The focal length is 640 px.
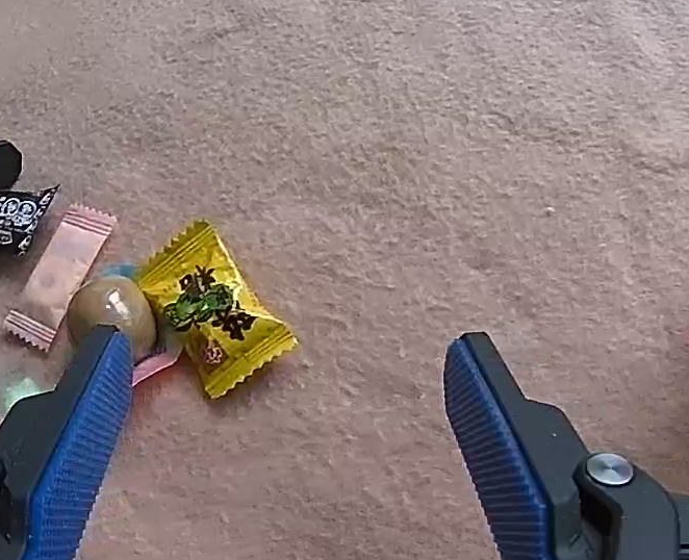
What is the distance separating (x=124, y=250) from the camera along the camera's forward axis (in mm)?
194

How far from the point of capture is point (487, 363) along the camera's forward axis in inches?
4.19

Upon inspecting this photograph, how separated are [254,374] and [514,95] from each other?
0.11 m

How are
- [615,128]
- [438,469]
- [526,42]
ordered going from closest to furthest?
[438,469]
[615,128]
[526,42]

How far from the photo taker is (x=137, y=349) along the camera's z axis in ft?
0.56

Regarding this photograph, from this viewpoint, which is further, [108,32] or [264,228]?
[108,32]

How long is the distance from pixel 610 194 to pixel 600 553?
12.0 centimetres

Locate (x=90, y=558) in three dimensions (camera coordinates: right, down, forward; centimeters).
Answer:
(-6.5, 7.7, 15.0)

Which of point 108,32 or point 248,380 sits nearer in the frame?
point 248,380

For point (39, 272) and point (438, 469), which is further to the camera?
point (39, 272)

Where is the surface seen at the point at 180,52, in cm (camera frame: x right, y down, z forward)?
(-6.2, -8.6, 22.7)

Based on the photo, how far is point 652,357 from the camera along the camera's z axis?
0.15m

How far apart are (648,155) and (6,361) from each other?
0.20 meters

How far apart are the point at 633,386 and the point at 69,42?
0.26 meters

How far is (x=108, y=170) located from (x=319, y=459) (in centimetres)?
12.4

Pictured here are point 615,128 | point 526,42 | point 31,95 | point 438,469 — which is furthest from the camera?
point 31,95

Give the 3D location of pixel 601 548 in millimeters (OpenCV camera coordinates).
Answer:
(33, 35, 72)

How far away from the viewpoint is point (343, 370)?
16.3cm

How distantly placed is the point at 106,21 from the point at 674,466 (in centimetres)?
26.8

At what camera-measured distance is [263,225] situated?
187mm

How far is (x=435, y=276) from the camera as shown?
0.554ft

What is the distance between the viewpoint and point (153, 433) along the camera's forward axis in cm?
16.5

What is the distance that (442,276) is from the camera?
6.63 inches
